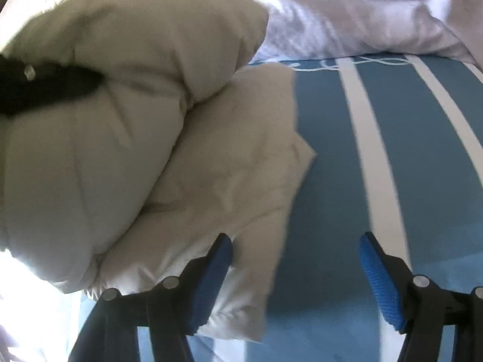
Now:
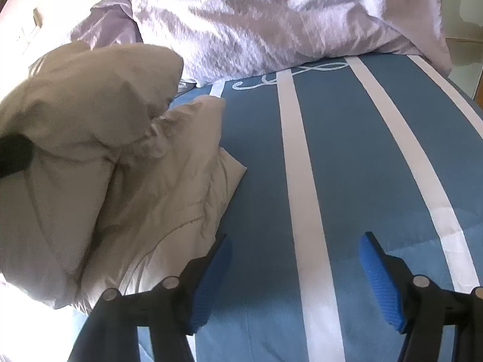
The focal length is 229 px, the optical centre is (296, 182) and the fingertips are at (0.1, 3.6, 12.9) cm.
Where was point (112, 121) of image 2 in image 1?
[201, 52]
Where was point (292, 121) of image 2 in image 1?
[361, 110]
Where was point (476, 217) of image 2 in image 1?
out of view
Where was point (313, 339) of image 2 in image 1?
[386, 351]
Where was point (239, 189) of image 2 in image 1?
[309, 177]
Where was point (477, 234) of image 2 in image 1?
out of view
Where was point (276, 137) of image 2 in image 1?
[345, 125]
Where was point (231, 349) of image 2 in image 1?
[293, 360]
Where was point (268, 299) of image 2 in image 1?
[341, 306]
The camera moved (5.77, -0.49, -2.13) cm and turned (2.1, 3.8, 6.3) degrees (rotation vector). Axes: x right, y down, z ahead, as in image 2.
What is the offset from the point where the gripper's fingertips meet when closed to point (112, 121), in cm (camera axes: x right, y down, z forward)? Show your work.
Match in image 1: (201, 52)
Lens distortion: too large to triangulate
Estimated depth: about 9.6 cm
Right of the camera: about -10.6 cm
Down from the camera: about -3.5 cm
Offset = (right, down, depth) - fingertips = (-10.6, -3.5, 9.6) - (0.1, 3.6, 12.9) = (-10.7, -7.1, -3.3) cm
Between the fingers? no
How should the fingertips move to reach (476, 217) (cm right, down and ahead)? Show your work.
Match in image 1: out of view, so can't triangulate
Estimated depth: about 16.7 cm
Right of the camera: about 17.4 cm
Down from the camera: about 3.3 cm
Offset = (right, down, depth) - fingertips = (17.4, 3.3, 16.7) - (0.1, 3.6, 12.9) = (17.3, -0.3, 3.8) cm
Between the fingers? no
